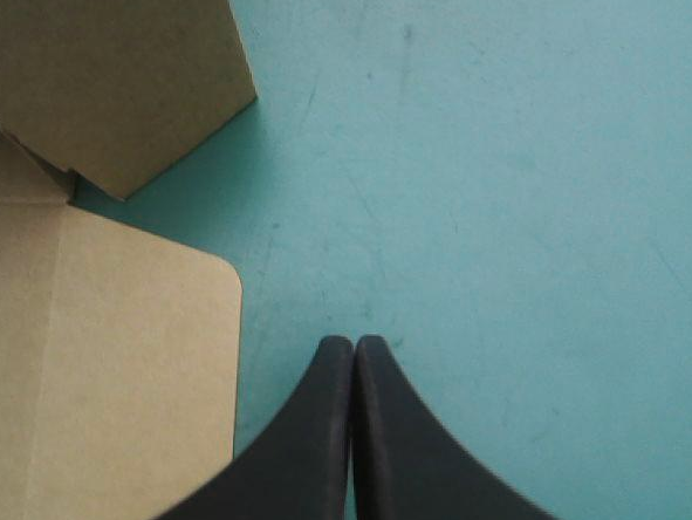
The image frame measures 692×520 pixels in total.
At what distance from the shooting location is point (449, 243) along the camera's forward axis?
1.053 ft

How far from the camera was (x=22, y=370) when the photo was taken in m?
0.300

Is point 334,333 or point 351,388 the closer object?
point 351,388

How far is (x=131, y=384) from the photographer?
0.300 m

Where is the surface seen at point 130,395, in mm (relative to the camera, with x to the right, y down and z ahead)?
(-109, 68, 299)

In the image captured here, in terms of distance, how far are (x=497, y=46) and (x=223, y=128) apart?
0.172m

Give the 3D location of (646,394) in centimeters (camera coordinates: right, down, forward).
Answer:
(15.8, 7.0, 31.1)

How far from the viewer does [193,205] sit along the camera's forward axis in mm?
321

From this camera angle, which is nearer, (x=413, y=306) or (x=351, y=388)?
(x=351, y=388)

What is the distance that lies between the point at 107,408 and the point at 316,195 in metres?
0.154

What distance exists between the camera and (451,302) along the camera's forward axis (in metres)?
0.315

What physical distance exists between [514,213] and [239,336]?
0.546ft

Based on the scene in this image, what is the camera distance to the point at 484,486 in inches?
2.81

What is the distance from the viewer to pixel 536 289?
319mm

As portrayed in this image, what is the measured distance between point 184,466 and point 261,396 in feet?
0.161

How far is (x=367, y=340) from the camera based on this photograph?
11.6 centimetres

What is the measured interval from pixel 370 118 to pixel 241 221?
9.6 cm

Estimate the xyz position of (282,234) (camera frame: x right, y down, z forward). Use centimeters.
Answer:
(-3.5, -1.4, 31.9)

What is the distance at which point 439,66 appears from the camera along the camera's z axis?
0.343m

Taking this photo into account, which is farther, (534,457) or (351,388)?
(534,457)

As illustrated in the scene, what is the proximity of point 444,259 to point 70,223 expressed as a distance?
204mm
